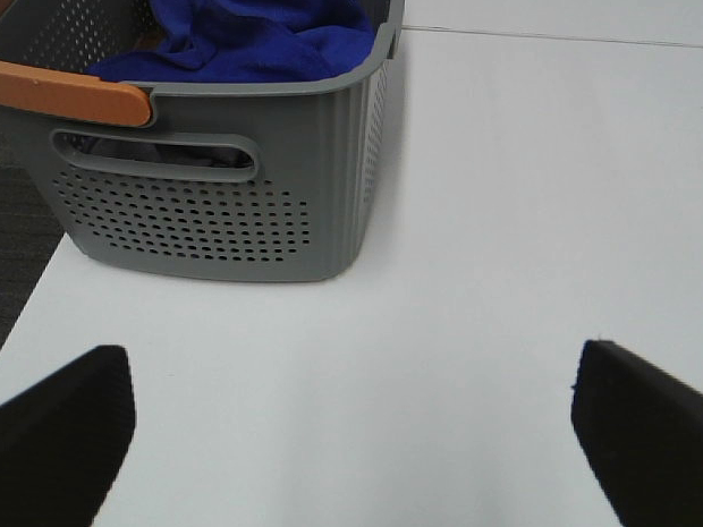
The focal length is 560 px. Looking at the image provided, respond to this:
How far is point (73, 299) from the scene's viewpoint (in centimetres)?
42.7

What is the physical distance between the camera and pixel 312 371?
396mm

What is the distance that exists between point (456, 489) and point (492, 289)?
15.5 centimetres

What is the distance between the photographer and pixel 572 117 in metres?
0.576

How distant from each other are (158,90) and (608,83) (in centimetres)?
51.9

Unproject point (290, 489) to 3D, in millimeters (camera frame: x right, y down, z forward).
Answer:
(-37, 136, 349)

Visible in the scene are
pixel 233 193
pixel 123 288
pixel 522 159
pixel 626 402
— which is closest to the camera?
pixel 626 402

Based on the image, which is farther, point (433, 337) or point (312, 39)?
point (312, 39)

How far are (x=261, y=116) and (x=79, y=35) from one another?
0.877ft

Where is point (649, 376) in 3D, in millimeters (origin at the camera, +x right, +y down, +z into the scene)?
(52, 20, 100)

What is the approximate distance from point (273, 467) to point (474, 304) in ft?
0.614

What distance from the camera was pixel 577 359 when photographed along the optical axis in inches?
15.96

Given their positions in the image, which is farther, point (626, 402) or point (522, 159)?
point (522, 159)

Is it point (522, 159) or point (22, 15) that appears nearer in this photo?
point (22, 15)

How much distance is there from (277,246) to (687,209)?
0.368 meters

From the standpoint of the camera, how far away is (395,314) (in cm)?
42.5

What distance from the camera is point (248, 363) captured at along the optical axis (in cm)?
39.9

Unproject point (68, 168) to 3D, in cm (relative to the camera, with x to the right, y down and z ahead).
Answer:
(-17.3, -5.8, 34.3)

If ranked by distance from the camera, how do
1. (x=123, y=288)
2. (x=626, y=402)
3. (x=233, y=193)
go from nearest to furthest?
(x=626, y=402)
(x=233, y=193)
(x=123, y=288)

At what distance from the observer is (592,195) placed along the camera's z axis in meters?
0.506

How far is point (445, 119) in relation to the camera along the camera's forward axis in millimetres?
569

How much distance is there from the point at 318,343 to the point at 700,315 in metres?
0.291

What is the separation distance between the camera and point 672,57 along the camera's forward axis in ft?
2.127
